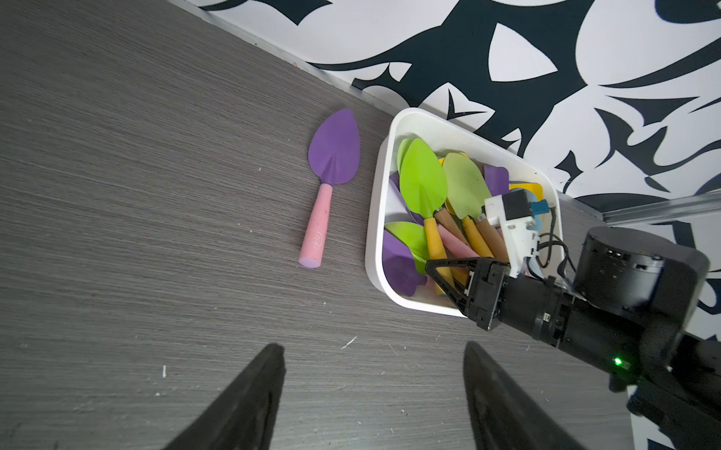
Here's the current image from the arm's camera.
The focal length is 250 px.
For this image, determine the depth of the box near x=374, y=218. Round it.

Around 12 inches.

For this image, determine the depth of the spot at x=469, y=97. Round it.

Around 17 inches.

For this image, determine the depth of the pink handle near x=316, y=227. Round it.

Around 12 inches.

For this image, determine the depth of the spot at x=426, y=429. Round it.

Around 13 inches.

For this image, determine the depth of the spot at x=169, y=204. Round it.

Around 10 inches.

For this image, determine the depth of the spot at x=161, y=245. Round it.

Around 10 inches.

